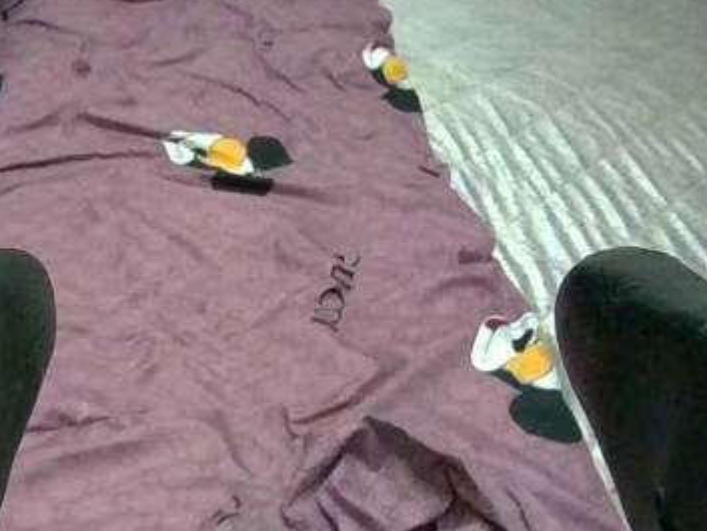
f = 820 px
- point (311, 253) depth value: 67.1 cm
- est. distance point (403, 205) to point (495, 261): 9.5 cm
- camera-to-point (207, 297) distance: 61.5 cm
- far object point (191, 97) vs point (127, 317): Point (191, 97)
